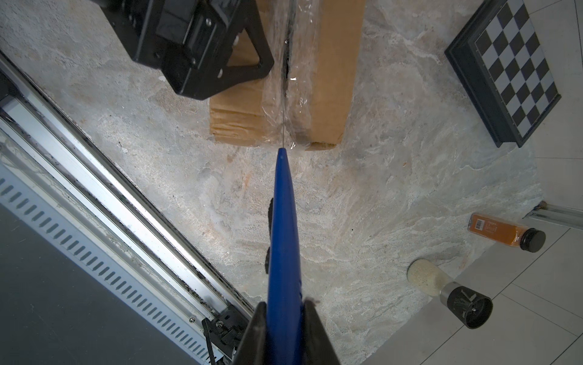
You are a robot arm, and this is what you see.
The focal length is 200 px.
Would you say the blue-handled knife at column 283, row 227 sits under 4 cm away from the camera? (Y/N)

N.

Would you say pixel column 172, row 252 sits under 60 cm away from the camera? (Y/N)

Y.

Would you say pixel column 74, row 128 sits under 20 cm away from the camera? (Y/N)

N.

